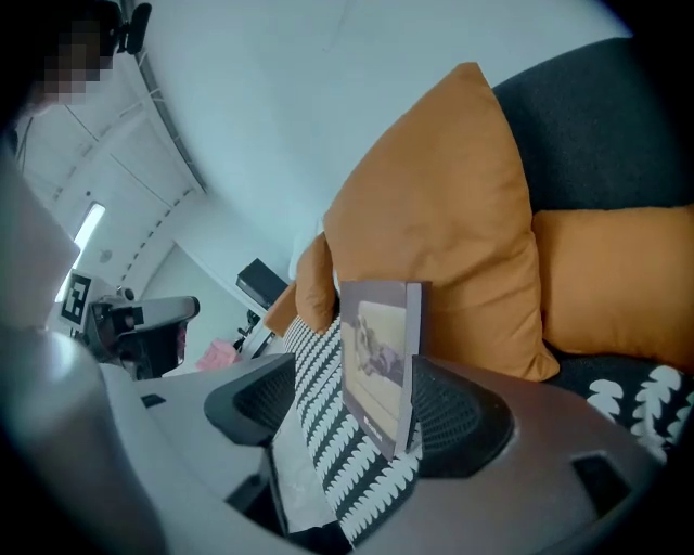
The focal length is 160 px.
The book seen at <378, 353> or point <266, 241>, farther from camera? point <266, 241>
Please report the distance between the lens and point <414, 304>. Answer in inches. approx. 5.7 inches
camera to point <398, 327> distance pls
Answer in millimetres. approx. 155 millimetres
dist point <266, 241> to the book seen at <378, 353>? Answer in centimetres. approx. 276.5 centimetres
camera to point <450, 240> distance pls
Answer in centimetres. approx. 14.3 centimetres
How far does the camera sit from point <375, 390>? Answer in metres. approx. 0.182 metres
